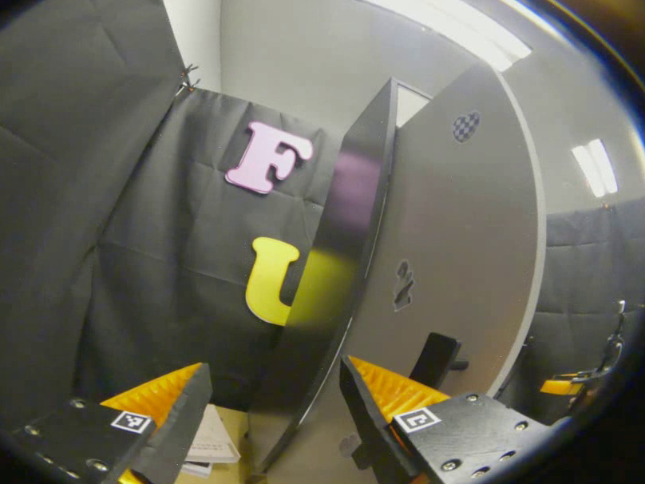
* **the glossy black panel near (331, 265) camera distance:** 0.53 m
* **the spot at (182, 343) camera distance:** 0.78 m
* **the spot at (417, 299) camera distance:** 0.27 m
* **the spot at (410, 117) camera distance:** 0.47 m
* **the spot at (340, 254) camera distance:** 0.50 m
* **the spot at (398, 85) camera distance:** 0.48 m
